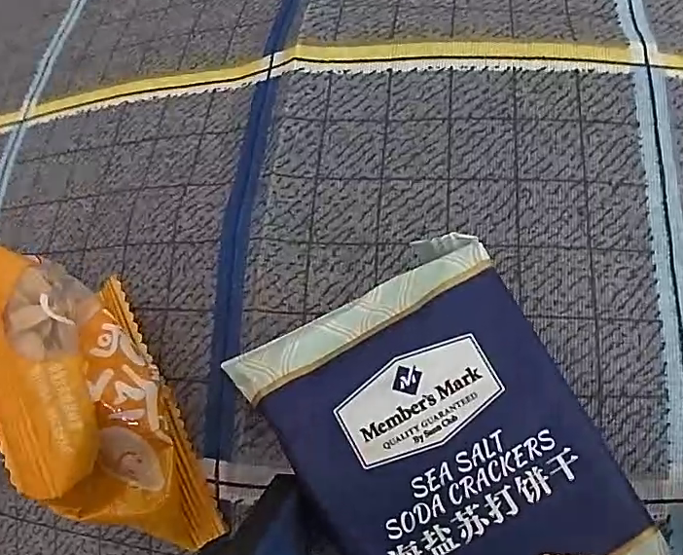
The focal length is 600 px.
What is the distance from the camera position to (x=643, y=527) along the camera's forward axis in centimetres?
9.0

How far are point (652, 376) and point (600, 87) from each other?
0.077 m

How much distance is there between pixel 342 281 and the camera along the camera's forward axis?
13.8cm

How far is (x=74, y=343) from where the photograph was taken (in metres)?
0.117

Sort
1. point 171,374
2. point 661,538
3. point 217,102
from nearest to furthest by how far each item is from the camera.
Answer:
1. point 661,538
2. point 171,374
3. point 217,102

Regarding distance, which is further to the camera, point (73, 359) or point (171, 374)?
point (171, 374)

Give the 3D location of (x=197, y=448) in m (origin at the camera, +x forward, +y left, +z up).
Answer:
(0.133, 0.035, -0.038)

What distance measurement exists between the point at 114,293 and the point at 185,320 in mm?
20

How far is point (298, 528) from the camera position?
107 millimetres

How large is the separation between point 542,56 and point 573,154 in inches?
1.28

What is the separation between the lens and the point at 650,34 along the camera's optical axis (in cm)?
14.3

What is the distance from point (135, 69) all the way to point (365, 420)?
144 mm

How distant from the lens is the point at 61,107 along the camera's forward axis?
0.626 ft

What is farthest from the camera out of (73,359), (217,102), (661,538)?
(217,102)

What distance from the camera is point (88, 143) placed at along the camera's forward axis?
7.06 inches

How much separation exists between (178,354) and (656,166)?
124mm

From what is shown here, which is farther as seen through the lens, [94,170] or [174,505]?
[94,170]

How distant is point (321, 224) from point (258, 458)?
0.183 feet

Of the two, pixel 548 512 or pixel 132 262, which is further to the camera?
pixel 132 262

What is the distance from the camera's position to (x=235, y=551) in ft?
0.294

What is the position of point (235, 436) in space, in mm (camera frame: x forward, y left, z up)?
(131, 25, -35)

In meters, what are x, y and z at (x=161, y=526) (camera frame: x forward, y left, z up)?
(0.121, 0.043, -0.052)

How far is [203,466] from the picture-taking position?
0.430 ft
